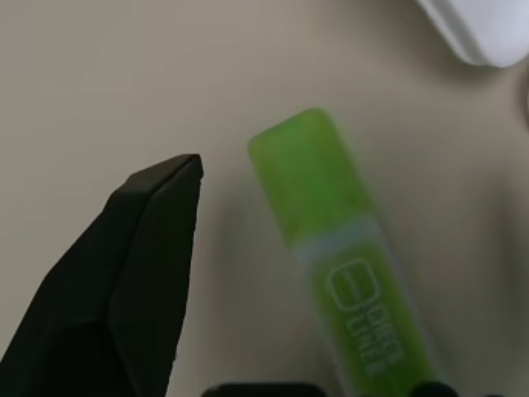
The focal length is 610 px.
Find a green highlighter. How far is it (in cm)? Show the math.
Position in the image: (309, 180)
Opposite edges: (308, 280), (388, 248)
Apparent size = sqrt((388 - 308)^2 + (280 - 248)^2) = 86 px
Real size ≈ 2.3 cm
Depth = focal length * real size / apparent size = 610 * 2.3 / 86 = 16.3 cm
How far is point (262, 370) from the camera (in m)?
0.161
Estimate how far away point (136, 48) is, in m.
0.200
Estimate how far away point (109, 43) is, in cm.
20.2
